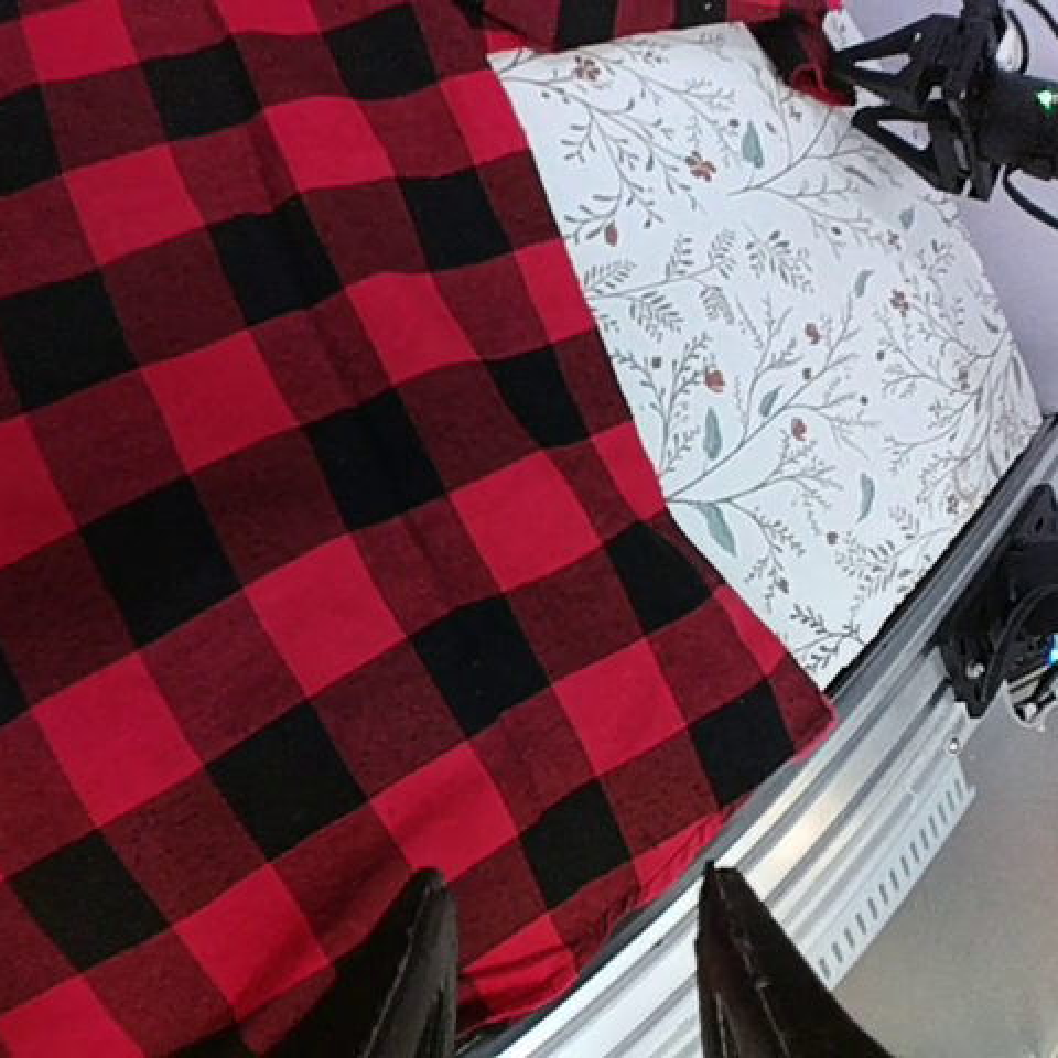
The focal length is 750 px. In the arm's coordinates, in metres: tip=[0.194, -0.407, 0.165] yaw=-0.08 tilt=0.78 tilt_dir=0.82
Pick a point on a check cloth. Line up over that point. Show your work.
Check cloth: at (296, 594)
Where the gripper would land: (323, 739)
Gap right in the picture ≈ -0.009 m
Gap up in the picture ≈ 0.047 m
Picture right, in the arm's axes = (cos(yaw), sin(yaw)) = (cos(-0.08), sin(-0.08)) = (0.997, -0.080)
Picture up, in the arm's axes = (-sin(yaw), cos(yaw)) = (0.080, 0.997)
Move = gap right × picture right + gap up × picture up = -0.009 × (0.997, -0.080) + 0.047 × (0.080, 0.997) = (-0.005, 0.048) m
Goal = tip + move = (0.194, -0.407) + (-0.005, 0.048) = (0.189, -0.359) m
Length of the move = √((-0.005)² + 0.048²) = 0.048 m
Lined up before the move (within 0.02 m)? 0.048 ≥ 0.02, so no
